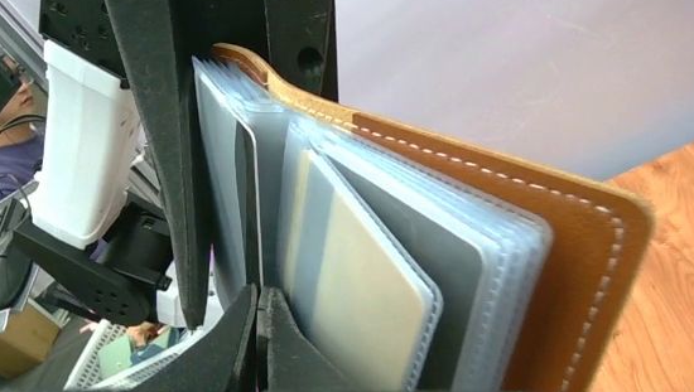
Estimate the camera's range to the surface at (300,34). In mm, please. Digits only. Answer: 175
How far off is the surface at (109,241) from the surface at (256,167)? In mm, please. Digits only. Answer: 354
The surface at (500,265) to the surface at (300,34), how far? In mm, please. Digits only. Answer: 121
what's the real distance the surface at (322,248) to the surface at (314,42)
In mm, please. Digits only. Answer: 86
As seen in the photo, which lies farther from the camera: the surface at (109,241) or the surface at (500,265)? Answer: surface at (109,241)
